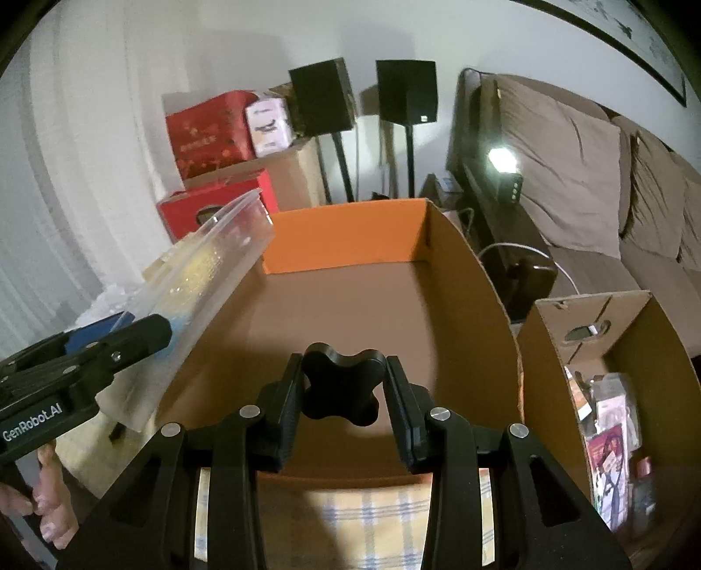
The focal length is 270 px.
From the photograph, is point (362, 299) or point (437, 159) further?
point (437, 159)

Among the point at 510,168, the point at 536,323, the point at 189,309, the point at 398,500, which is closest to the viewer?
the point at 189,309

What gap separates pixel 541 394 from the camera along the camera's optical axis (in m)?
0.19

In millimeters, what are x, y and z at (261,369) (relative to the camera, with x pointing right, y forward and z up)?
(-89, 275, -85)

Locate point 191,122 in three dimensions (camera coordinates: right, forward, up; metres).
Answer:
(-0.413, 0.542, 0.458)

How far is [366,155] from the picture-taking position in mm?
981

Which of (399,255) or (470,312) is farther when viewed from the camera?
(399,255)

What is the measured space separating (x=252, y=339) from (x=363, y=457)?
18.6 centimetres

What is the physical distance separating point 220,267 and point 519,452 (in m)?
0.17

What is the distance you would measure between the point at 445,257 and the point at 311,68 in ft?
2.07

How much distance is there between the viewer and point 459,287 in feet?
0.85

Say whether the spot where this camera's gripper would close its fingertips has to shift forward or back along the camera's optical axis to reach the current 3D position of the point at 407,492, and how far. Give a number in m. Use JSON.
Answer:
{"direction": "forward", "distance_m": 0.039}

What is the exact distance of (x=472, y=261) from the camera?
0.23 meters

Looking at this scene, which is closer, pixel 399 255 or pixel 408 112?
pixel 399 255

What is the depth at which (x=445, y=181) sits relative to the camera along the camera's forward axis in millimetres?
858

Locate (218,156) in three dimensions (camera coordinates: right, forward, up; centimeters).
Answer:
(-34.1, 61.6, 36.8)

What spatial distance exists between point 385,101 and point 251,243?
80.2 cm

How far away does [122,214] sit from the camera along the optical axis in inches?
17.79

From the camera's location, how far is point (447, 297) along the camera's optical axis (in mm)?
290

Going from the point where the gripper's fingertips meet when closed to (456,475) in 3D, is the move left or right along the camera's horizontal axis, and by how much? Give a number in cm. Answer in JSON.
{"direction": "right", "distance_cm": 2.6}

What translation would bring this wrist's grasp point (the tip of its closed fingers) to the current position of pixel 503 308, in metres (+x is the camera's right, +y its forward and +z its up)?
(0.120, 0.048, 0.023)

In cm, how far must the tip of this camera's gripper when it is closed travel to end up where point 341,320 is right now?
18.4

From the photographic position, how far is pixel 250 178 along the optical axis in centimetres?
60.1

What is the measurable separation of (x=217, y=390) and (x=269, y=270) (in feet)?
0.66

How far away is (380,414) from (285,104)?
0.81m

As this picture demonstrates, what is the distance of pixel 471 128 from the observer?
76.8cm

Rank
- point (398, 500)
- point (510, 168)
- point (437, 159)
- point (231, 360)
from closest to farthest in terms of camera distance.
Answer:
1. point (398, 500)
2. point (231, 360)
3. point (510, 168)
4. point (437, 159)
